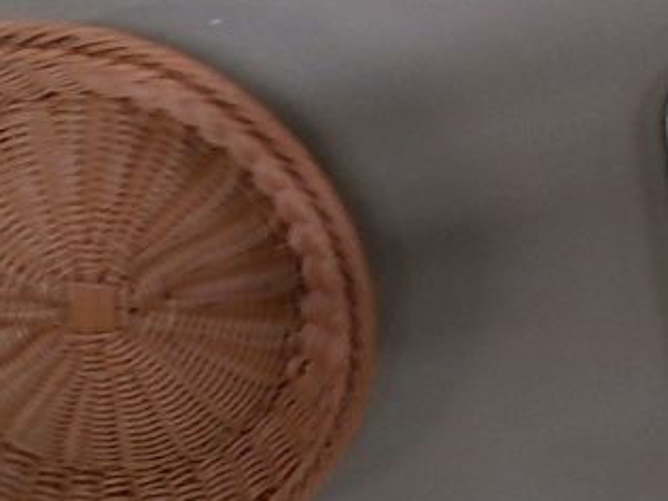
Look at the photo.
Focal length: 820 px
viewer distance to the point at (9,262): 17.4 inches
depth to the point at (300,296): 17.3 inches
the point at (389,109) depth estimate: 16.7 inches
